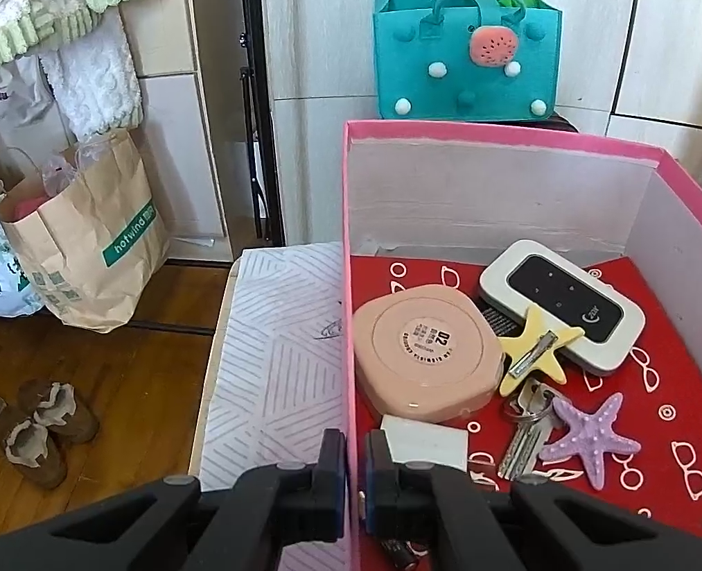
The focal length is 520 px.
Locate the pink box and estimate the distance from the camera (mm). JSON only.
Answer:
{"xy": [502, 132], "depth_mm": 280}

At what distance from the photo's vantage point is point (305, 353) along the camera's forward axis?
0.939ft

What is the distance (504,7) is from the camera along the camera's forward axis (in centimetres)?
68.1

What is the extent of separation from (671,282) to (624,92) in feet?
2.817

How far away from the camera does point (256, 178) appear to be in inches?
48.21

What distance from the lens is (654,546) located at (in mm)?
60

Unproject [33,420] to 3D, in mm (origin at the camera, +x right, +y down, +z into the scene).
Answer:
(-679, 275, 929)

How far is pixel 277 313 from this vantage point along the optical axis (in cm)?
31.0

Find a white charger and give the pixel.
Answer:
[425, 448]

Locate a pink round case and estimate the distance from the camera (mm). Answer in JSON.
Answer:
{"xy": [429, 347], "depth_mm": 251}

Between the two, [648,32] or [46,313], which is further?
[46,313]

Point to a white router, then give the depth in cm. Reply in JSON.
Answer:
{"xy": [560, 302], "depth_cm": 28.0}

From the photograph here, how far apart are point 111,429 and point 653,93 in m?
1.362

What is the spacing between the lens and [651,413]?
9.16 inches

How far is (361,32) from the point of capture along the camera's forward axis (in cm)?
86.3

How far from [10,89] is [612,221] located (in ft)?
3.878

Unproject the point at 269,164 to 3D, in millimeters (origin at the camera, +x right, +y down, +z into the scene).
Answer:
(-174, -262, 1084)

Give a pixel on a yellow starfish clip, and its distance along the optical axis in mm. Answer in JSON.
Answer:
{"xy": [536, 347], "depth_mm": 254}

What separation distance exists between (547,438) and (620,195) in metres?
0.169

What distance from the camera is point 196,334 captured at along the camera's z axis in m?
1.163

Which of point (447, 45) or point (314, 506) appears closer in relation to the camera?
point (314, 506)

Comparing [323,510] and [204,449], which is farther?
[204,449]

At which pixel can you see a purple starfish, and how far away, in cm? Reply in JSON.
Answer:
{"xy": [592, 441], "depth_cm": 22.4}
